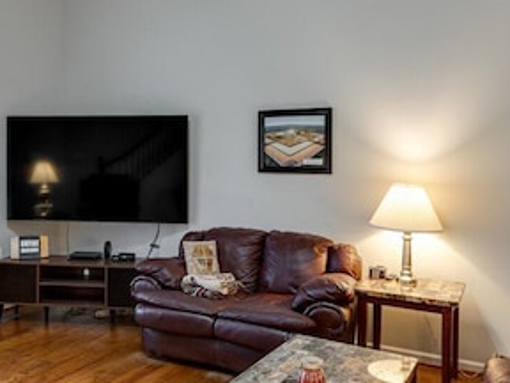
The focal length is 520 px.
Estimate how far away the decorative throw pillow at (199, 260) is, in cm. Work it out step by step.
Edge pixels: (183, 258), (218, 258)
Actual size ≈ 27.4 cm
Apparent size = 218 - 183 = 35 px
Distance from the camera = focal length × actual size / apparent size = 520 × 27.4 / 35 = 407.1 cm
